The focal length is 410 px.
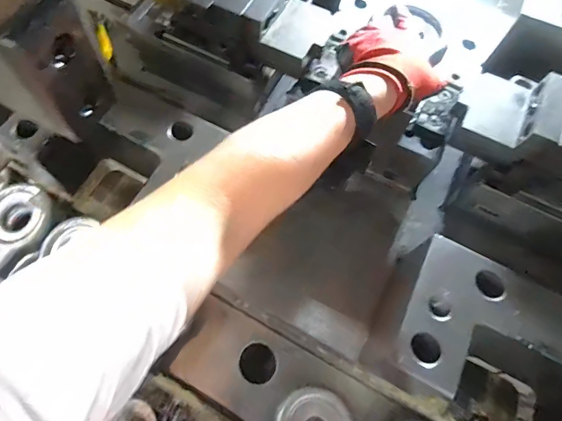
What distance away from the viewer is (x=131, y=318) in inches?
7.89

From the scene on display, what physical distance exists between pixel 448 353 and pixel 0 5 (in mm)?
406

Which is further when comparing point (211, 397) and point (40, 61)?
point (211, 397)

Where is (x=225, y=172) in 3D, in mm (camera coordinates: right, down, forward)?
(-35, -24, 252)

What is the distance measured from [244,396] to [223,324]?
93mm

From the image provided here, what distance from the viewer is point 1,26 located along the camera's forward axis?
19.1 centimetres

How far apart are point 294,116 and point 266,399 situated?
1.318 ft

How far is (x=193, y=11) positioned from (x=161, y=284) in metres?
0.37

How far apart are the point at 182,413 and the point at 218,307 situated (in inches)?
5.37

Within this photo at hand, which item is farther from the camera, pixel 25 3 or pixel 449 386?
pixel 449 386

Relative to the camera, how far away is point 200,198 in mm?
244

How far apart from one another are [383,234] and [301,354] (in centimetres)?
19.6

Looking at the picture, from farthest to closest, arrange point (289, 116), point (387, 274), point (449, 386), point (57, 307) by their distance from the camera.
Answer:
point (387, 274)
point (449, 386)
point (289, 116)
point (57, 307)

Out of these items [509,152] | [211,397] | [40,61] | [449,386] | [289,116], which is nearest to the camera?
[40,61]

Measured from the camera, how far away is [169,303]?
0.692 ft

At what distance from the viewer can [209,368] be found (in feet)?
1.85

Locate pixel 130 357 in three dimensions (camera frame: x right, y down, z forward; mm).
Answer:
(-72, 69, 195)

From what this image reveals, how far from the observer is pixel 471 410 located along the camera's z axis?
0.55m

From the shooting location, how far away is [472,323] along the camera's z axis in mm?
392

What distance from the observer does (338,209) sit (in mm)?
526

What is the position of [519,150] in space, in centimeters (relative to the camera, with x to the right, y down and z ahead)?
(24.7, -6.5, 44.3)

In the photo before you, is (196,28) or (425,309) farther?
(196,28)

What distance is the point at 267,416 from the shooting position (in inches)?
21.68
